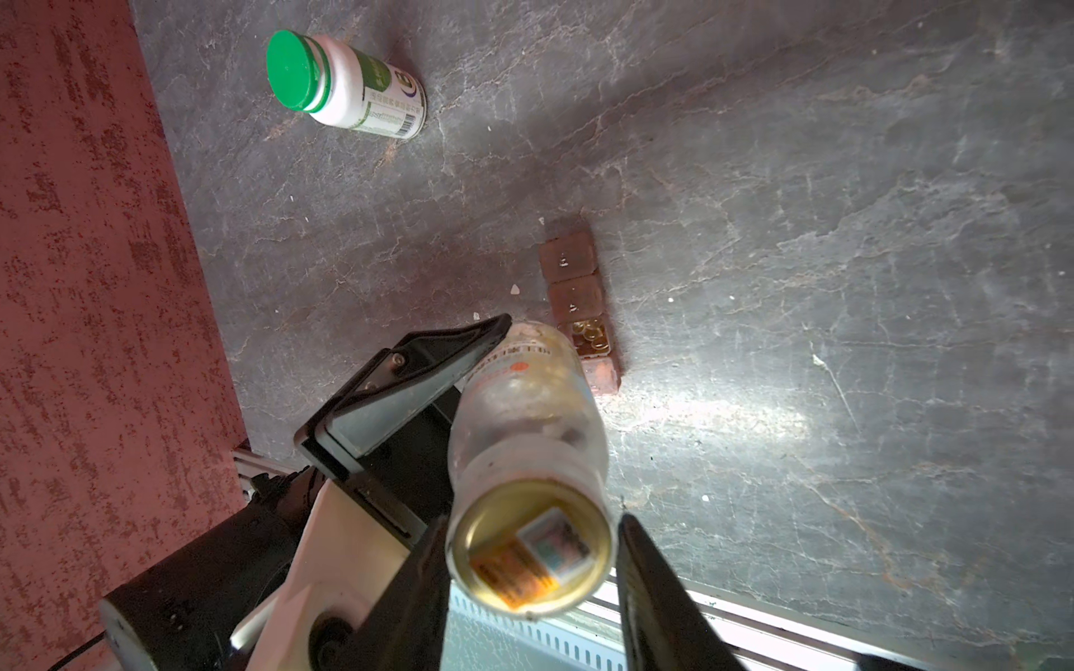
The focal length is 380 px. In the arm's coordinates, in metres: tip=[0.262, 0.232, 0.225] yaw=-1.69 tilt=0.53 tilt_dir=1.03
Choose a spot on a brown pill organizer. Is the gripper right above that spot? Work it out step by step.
Brown pill organizer: at (580, 302)
Going straight down, the gripper lands at: (526, 541)
Error right in the picture ≈ -0.057 m, after correcting for the viewing angle (in raw pixels, the point is right of the landing spot)
Error up in the picture ≈ 0.017 m
Picture right, in the arm's axes = (cos(yaw), sin(yaw)) = (cos(-1.69), sin(-1.69)) = (-0.119, -0.993)
Picture up, in the arm's axes = (-sin(yaw), cos(yaw)) = (0.993, -0.119)
Move = error right × picture right + error up × picture up = -0.057 × (-0.119, -0.993) + 0.017 × (0.993, -0.119) = (0.024, 0.055) m
Goal = tip + move = (0.262, 0.232) + (0.024, 0.055) = (0.286, 0.287) m
Length of the move = √(0.024² + 0.055²) = 0.060 m
Lined up (within 0.02 m)? 0.060 ≥ 0.02, so no
